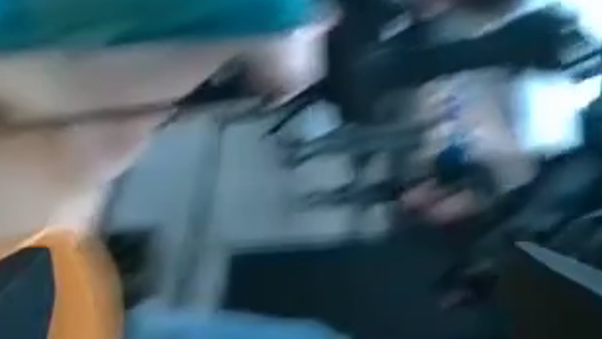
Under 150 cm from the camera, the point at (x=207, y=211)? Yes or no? No.
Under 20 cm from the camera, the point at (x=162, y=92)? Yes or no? No.
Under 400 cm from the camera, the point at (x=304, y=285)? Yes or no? Yes.
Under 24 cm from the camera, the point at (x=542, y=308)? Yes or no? Yes.
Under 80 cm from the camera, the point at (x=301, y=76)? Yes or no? Yes.
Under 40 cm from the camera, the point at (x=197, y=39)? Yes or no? Yes.
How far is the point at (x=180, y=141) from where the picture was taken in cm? 267.2
